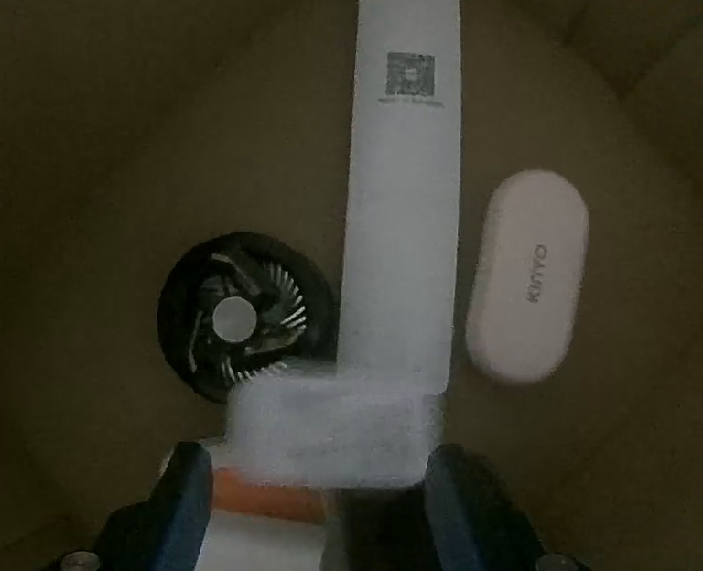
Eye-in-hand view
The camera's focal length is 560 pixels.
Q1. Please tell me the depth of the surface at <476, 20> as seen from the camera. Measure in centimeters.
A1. 20.3 cm

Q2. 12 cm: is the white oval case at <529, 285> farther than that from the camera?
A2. Yes

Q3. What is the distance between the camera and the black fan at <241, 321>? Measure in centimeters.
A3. 17.7 cm

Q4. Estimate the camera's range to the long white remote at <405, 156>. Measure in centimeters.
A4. 19.2 cm

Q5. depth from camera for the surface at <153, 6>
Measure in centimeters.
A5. 16.2 cm

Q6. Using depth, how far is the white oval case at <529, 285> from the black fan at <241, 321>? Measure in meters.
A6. 0.094 m

